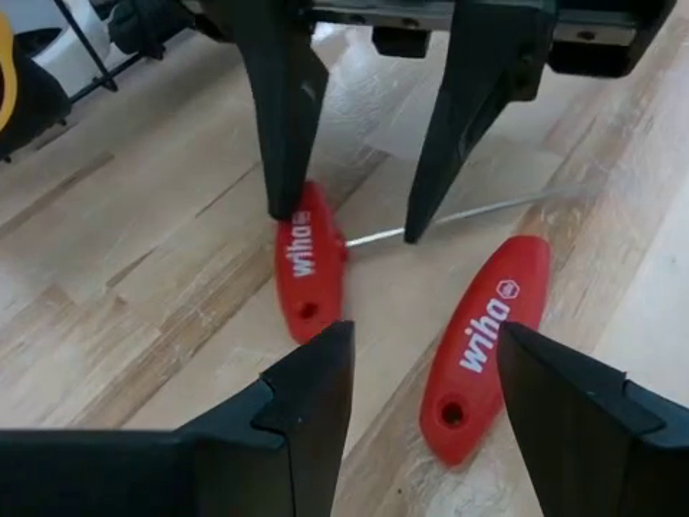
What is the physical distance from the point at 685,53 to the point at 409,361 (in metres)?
0.206

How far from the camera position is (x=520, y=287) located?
0.460 ft

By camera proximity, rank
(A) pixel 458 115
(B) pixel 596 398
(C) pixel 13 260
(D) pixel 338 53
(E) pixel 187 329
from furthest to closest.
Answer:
(D) pixel 338 53 → (C) pixel 13 260 → (E) pixel 187 329 → (A) pixel 458 115 → (B) pixel 596 398

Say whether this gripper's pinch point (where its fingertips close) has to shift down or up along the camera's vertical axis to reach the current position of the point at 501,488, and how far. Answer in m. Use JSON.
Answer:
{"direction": "down", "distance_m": 0.042}

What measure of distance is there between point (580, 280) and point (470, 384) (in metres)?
0.060

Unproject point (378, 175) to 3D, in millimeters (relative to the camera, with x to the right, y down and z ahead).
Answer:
(16, -37, 208)

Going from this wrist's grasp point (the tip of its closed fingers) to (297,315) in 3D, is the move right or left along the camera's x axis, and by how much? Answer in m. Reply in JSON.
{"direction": "left", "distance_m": 0.035}

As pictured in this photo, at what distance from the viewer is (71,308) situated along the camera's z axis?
0.657 feet

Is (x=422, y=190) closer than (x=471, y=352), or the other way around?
(x=471, y=352)

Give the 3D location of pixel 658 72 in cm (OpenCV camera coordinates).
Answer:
(14.9, -8.9, 20.8)

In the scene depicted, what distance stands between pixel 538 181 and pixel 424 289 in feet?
0.225

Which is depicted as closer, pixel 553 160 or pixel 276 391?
pixel 276 391

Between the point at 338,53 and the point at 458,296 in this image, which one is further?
the point at 338,53

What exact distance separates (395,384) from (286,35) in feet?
0.409

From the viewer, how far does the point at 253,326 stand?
17.3 cm

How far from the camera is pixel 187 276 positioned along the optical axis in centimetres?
19.6

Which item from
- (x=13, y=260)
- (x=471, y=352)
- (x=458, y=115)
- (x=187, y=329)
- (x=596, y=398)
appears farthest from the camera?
(x=13, y=260)

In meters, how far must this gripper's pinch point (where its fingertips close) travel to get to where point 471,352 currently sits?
0.029

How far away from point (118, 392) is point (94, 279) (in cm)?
6.1

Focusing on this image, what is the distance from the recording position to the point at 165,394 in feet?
0.540

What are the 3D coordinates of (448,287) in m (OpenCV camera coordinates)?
(0.037, 0.011, 0.164)

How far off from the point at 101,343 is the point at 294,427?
15.1cm

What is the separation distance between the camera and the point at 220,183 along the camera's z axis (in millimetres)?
230

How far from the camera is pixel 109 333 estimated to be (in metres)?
0.187

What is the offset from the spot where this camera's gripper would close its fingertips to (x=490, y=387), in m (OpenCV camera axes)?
(0.021, 0.016, 0.018)

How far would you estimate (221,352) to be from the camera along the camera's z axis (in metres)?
0.170

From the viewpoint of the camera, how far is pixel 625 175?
175 millimetres
